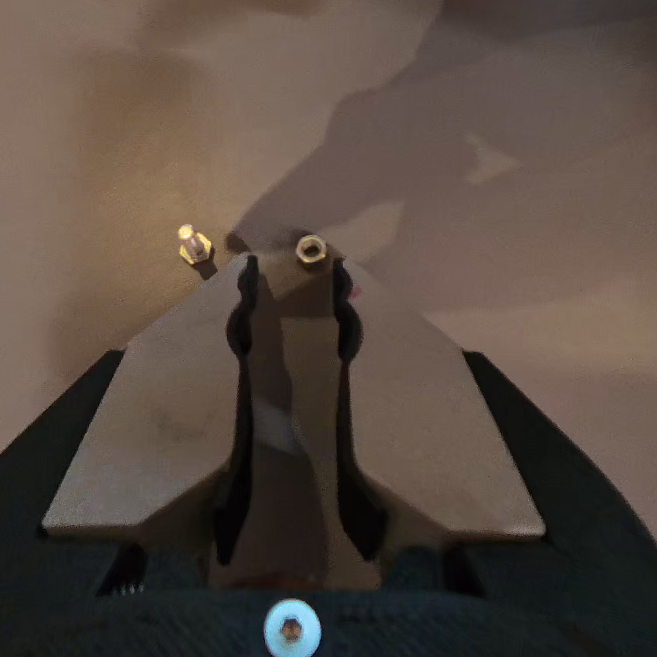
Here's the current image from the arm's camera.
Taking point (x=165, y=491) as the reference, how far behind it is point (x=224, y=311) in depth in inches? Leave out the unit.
1.5

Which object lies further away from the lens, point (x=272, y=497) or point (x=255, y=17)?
point (x=255, y=17)

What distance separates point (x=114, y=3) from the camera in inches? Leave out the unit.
6.6

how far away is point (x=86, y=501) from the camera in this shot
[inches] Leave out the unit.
2.6

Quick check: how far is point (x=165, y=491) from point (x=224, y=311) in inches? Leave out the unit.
1.8

